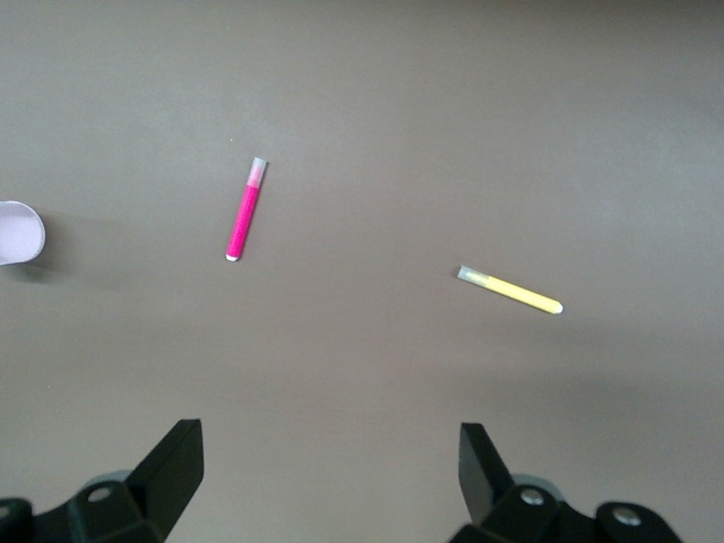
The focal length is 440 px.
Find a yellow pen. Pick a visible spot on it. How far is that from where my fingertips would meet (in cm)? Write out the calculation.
Where the fingertips would meet: pixel (336, 432), depth ≈ 16.4 cm
Yellow pen: pixel (509, 290), depth ≈ 53.8 cm
Ahead = object depth - fingertip depth = 53.8 - 16.4 = 37.4 cm
Right of the fingertips ≈ 18.9 cm
Down from the fingertips ≈ -3.9 cm
Distance = √(ahead² + right² + down²) = √(37.4² + 18.9² + (-3.9)²) = 42.1 cm
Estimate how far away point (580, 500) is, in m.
0.578
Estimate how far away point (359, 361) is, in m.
0.575
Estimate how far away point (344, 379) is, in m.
0.580
